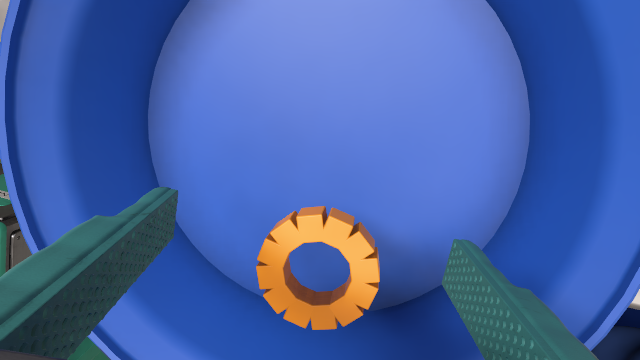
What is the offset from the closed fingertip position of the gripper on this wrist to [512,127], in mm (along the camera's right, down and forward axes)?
(150, -67, 128)

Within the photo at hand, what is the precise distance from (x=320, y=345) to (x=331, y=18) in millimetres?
259

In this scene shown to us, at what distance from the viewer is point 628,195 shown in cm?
25.3

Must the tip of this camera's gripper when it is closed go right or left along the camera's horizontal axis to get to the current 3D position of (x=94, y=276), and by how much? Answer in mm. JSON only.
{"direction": "left", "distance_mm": 61}

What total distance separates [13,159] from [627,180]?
377 millimetres

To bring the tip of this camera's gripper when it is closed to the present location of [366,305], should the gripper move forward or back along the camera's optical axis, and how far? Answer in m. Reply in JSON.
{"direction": "forward", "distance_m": 0.043}

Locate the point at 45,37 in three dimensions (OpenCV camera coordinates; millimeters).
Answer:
(-173, -90, 277)

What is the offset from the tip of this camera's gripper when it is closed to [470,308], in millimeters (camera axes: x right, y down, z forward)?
(62, 24, -33)

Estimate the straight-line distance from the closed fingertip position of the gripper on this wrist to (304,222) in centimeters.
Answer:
3.7

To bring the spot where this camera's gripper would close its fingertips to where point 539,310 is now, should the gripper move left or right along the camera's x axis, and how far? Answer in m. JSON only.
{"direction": "right", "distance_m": 0.076}

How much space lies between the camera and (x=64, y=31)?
11.05 inches

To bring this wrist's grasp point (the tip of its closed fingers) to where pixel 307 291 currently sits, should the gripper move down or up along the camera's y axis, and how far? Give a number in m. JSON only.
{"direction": "down", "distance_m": 0.040}

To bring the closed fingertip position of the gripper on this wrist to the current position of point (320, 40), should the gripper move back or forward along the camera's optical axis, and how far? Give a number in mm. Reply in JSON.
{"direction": "forward", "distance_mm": 132}

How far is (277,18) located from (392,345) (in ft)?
0.883

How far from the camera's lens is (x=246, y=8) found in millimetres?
341

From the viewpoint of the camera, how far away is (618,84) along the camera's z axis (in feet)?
0.809

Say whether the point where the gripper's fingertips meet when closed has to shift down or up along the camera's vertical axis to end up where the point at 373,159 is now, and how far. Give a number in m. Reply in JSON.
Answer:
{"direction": "up", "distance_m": 0.044}

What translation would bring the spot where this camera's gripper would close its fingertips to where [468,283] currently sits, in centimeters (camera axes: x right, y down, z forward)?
(6.4, 1.5, -2.5)

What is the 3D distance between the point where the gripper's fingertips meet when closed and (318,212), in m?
0.040

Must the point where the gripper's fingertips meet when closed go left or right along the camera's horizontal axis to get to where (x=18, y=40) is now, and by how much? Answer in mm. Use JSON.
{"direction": "left", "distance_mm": 182}
